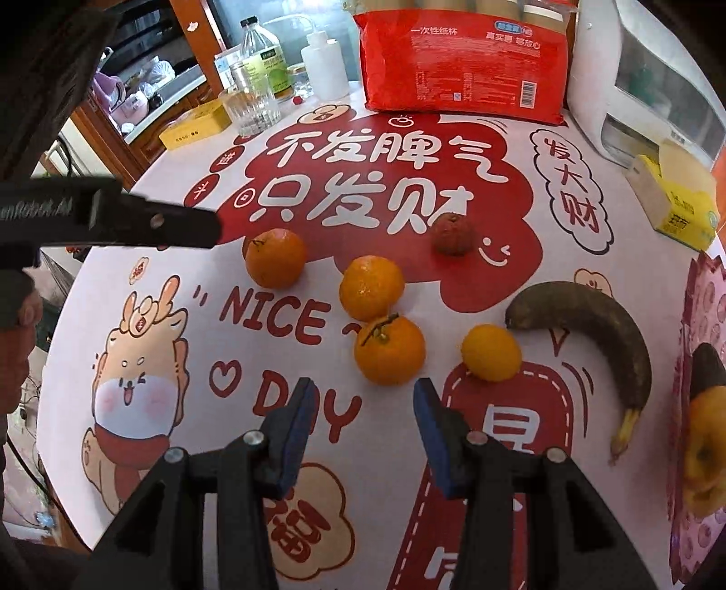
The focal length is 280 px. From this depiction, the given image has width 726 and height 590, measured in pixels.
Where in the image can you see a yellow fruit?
(703,459)

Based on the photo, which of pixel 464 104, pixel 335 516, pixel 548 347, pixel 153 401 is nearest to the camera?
pixel 335 516

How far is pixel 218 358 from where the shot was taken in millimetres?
189

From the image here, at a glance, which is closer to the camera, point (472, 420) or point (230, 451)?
point (230, 451)

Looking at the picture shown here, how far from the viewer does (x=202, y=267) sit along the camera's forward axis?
0.763 feet

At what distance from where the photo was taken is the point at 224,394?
17.6 centimetres

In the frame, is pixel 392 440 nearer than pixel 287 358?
Yes

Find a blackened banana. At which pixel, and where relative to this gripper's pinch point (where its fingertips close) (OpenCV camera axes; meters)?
[590,327], offset (0.147, -0.027, 0.007)

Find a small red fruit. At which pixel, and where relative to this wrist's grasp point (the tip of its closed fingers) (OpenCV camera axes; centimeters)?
[448, 233], offset (5.7, -9.0, 4.9)

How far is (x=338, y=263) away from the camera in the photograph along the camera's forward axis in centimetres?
20.7

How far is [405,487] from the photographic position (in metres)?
0.136

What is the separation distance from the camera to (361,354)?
146 millimetres

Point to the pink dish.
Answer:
(700, 317)

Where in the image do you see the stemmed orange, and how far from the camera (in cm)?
(389, 351), 14.0 cm

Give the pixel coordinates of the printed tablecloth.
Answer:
[190,253]

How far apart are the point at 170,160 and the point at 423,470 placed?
62.1 centimetres

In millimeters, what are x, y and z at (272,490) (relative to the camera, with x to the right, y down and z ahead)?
(-26, 50, 64)

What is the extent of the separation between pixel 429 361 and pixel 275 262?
119 mm

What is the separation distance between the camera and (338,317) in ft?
0.615

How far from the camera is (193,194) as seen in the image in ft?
0.977

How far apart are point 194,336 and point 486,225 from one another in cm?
25.8

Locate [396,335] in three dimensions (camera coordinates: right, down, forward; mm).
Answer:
(17, 12, 142)

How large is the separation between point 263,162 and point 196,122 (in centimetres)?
26.7
